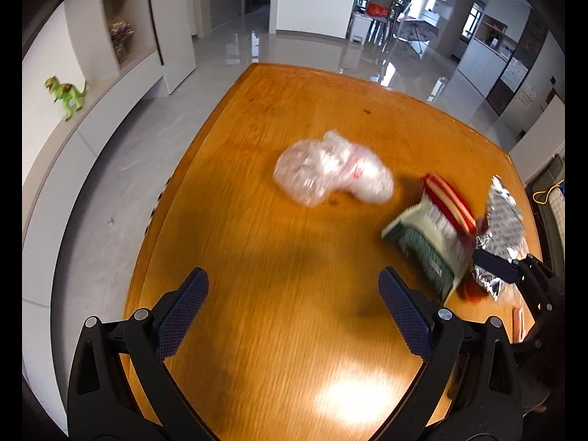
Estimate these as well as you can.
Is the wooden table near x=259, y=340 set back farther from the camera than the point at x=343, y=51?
no
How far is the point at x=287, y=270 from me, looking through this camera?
17.7 cm
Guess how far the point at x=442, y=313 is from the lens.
6.1 cm
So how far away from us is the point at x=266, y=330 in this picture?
15.2 cm
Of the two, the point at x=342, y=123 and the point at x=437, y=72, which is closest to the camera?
the point at x=342, y=123
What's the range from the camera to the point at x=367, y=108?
29.7 cm
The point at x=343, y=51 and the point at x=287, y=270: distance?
214.9 cm
